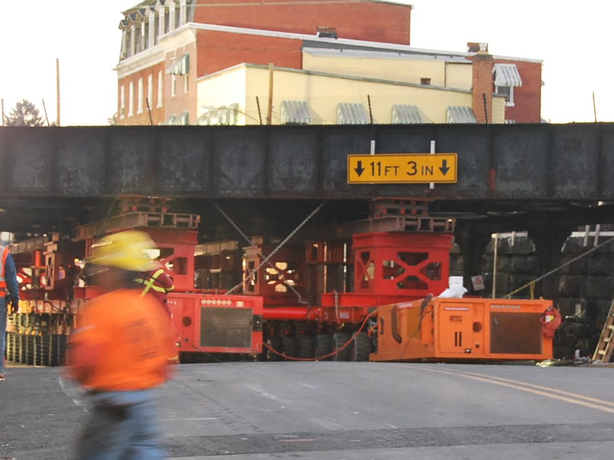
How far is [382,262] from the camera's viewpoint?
28.3 metres

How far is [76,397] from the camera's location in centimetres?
1385

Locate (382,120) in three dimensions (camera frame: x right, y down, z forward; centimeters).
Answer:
(372, -538, 6126)

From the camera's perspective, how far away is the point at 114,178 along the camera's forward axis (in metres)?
29.5

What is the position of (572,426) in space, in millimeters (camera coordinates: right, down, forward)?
(2369, 1756, 11022)

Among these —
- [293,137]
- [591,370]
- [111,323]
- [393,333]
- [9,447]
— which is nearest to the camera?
[111,323]

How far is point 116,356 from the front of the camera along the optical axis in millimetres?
5867

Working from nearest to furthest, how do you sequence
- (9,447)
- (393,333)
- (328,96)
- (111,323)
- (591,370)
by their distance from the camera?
1. (111,323)
2. (9,447)
3. (591,370)
4. (393,333)
5. (328,96)

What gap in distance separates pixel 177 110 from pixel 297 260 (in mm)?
34217

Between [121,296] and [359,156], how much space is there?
23667mm

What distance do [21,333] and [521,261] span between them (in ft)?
53.5

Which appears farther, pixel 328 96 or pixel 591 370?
pixel 328 96

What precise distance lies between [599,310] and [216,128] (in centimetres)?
1273

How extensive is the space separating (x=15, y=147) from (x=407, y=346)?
1097 centimetres

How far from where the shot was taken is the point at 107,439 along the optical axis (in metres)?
5.83

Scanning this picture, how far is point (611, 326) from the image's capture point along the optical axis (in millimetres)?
28815

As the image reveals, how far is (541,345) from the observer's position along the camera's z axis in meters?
23.6

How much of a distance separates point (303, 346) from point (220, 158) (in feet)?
15.9

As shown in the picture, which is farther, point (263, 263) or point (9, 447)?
point (263, 263)

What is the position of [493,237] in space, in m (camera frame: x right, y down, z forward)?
(6.67, 0.25, 44.38)

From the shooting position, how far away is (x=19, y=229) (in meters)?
42.7

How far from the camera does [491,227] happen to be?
1481 inches
